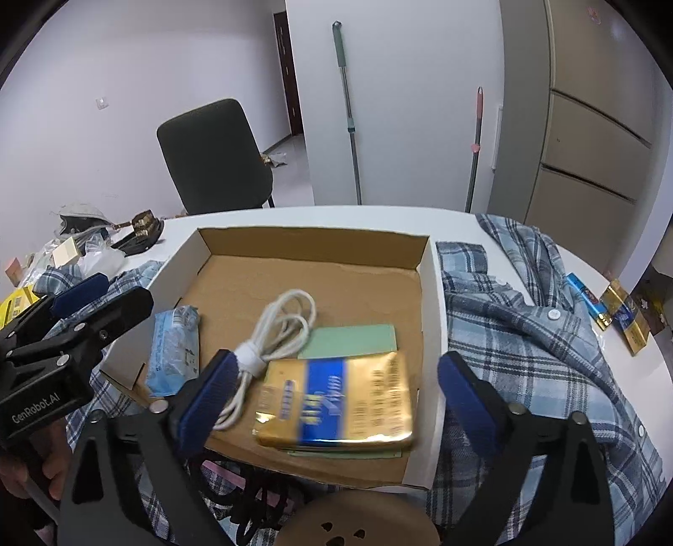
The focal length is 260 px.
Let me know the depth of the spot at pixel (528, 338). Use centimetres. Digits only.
14.7
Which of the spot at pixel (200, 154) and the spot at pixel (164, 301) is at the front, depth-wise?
spot at pixel (164, 301)
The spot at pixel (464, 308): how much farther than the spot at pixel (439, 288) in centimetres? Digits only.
2.7
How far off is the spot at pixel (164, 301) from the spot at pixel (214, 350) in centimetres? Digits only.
8.0
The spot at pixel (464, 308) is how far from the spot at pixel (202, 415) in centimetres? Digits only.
19.3
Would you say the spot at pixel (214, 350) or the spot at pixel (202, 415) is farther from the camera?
spot at pixel (214, 350)
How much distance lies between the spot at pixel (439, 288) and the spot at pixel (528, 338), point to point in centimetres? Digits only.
8.2
